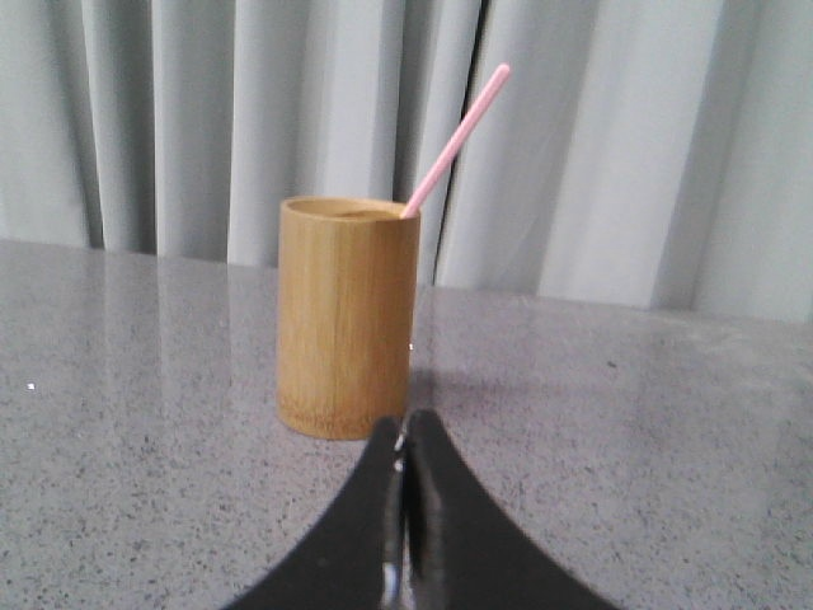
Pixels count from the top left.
Does the bamboo cup at column 348, row 253 fit in 0.03 meters of space side to side?
No.
What's the real length of the bamboo cup at column 348, row 253, longest dimension?
My estimate is 0.145 meters.
Need depth of the bamboo cup at column 348, row 253 from the camera.
I'd estimate 0.321 meters.
